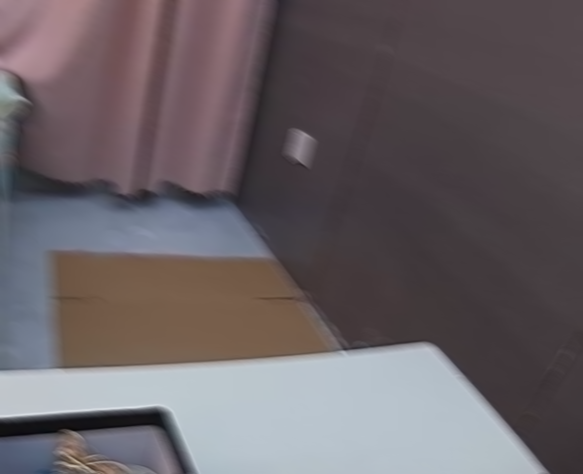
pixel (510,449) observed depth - 0.43 metres
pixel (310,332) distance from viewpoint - 1.34 metres
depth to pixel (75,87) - 1.49 metres
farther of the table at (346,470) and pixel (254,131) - pixel (254,131)
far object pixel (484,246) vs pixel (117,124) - pixel (117,124)
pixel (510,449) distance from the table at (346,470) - 0.18 metres
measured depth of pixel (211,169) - 1.83 metres
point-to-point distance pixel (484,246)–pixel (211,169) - 1.12 metres
